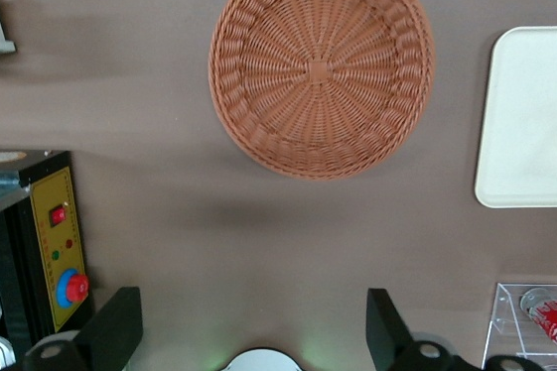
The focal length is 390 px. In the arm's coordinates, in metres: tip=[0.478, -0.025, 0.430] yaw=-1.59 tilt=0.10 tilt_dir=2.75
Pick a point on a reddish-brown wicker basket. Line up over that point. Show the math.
Reddish-brown wicker basket: pixel (321, 65)
Going straight down, the gripper lands at: (286, 133)
Error right in the picture ≈ 0.049 m
Error up in the picture ≈ 0.095 m
Picture right, in the arm's axes = (cos(yaw), sin(yaw)) = (cos(-1.59), sin(-1.59)) = (-0.019, -1.000)
Picture up, in the arm's axes = (-sin(yaw), cos(yaw)) = (1.000, -0.019)
Move = error right × picture right + error up × picture up = 0.049 × (-0.019, -1.000) + 0.095 × (1.000, -0.019) = (0.094, -0.051) m
New position = tip + move = (0.478, -0.025) + (0.094, -0.051) = (0.572, -0.076) m
Distance to move = √(0.094² + (-0.051)²) = 0.107 m
Already lined up (within 0.02 m)? 0.107 ≥ 0.02, so no
